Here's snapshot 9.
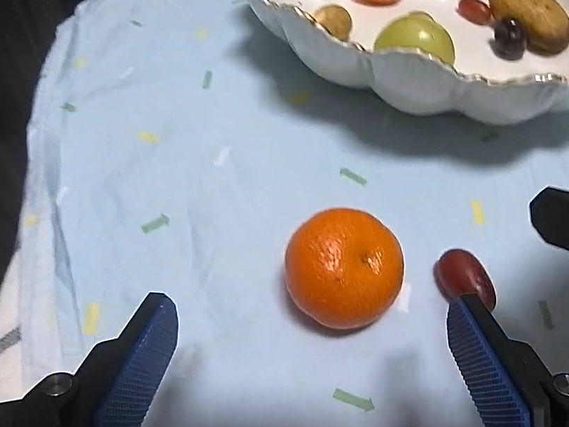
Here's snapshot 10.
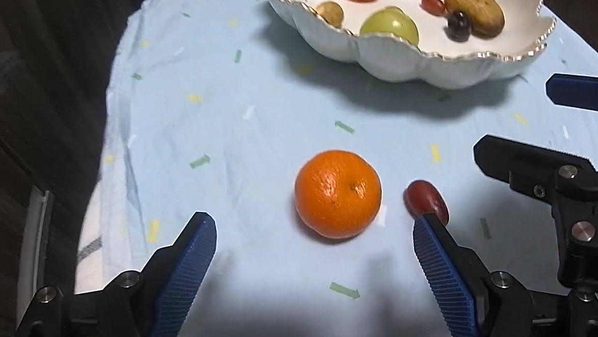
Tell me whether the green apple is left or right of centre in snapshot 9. Right
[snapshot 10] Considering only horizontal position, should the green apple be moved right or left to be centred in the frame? Left
